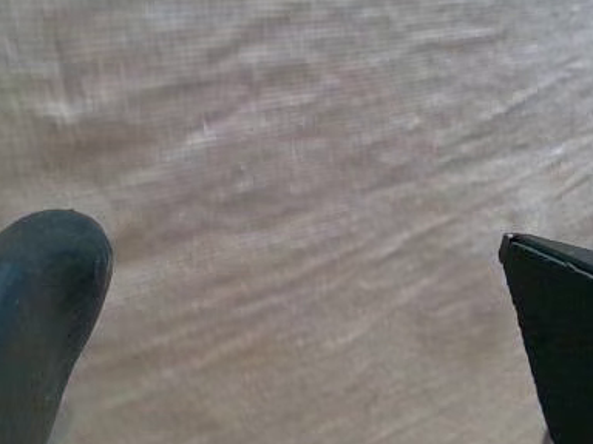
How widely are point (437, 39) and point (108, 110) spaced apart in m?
0.104

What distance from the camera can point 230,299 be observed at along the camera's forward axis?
0.182m

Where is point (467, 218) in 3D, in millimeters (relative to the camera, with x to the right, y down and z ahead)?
(61, -2, 235)

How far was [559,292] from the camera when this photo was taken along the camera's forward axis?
8.8 cm

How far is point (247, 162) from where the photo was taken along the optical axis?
0.544 ft

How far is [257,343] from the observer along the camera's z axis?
195 millimetres

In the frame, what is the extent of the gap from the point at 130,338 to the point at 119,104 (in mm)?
64

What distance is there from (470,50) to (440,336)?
0.113 m

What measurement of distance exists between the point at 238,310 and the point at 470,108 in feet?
0.332

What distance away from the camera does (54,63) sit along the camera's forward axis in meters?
0.125

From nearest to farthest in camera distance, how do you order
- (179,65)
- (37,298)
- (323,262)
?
(37,298), (179,65), (323,262)

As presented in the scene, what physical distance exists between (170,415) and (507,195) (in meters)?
0.146

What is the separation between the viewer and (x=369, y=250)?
209 millimetres

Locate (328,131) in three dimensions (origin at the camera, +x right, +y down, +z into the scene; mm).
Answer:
(9, -25, 178)

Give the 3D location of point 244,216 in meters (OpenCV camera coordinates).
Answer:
(-0.014, -0.001, 0.173)

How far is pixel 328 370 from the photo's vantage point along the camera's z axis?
0.724 feet

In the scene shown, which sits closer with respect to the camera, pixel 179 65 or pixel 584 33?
pixel 179 65

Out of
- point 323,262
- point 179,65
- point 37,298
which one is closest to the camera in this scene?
point 37,298

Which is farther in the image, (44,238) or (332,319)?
(332,319)

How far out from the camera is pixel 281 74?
161 mm

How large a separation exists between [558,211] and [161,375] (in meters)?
0.182

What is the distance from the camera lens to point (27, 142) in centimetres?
12.9

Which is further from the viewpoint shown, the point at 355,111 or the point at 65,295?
the point at 355,111
